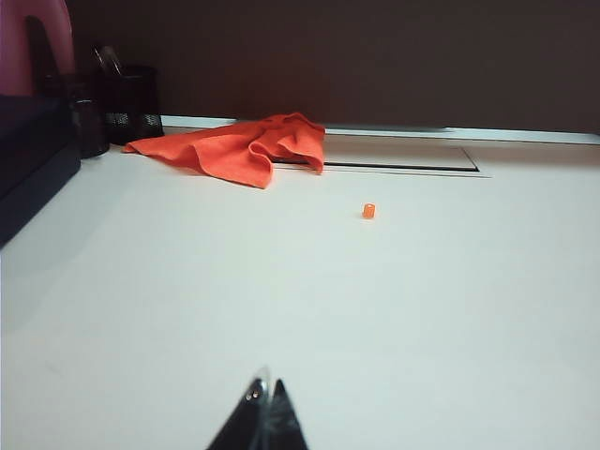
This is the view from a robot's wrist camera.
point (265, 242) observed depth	0.418 m
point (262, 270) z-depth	0.378 m
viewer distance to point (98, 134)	0.588 m
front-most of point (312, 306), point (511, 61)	point (312, 306)
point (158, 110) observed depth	0.667 m
